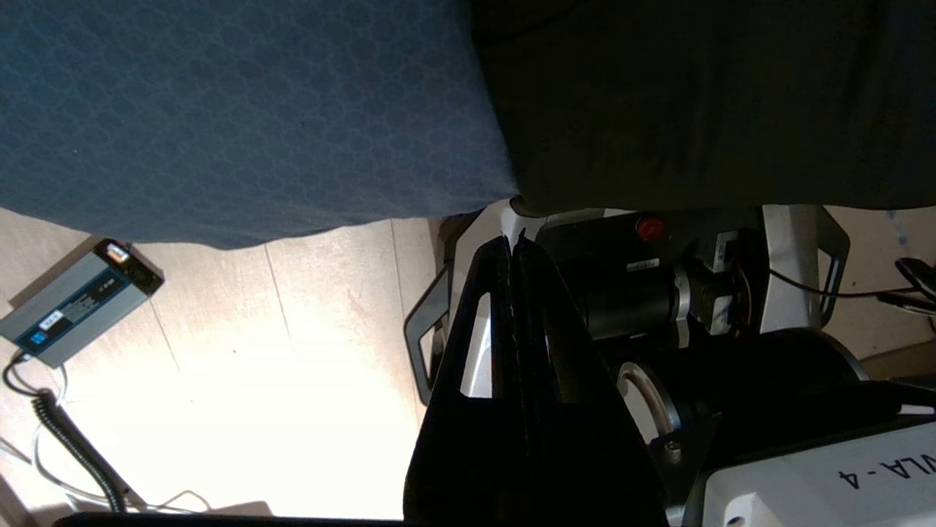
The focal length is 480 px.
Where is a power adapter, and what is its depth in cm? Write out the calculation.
Pixel: (81, 304)
Edge pixels: (57, 273), (102, 333)
Span in the image = sqrt((102 - 57)**2 + (333 - 273)**2) = 75 px
Actual span ~ 10.9 cm
Depth = focal length * actual span / span in the image = 480 * 10.9 / 75 = 69.8 cm
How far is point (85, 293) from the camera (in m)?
0.689
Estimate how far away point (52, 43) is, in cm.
12.2
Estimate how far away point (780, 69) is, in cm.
14.6
